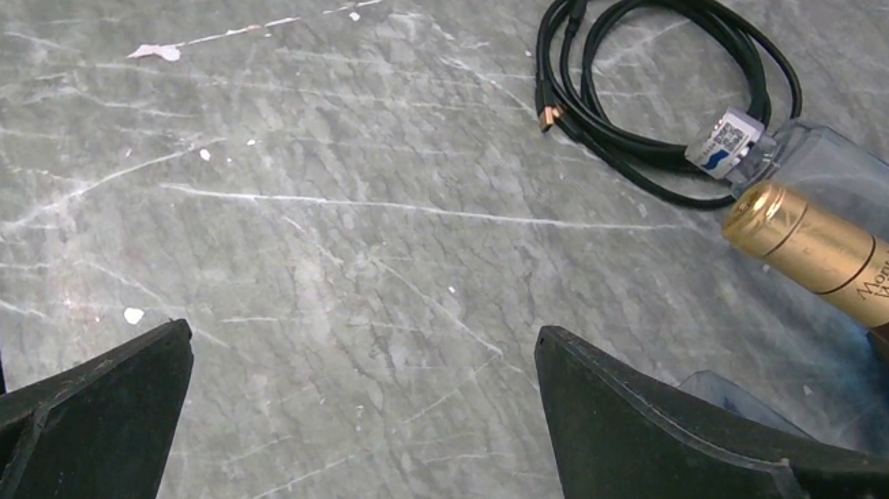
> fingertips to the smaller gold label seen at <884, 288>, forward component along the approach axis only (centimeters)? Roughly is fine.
about 5 centimetres
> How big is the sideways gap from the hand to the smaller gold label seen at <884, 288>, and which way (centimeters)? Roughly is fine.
19 centimetres right
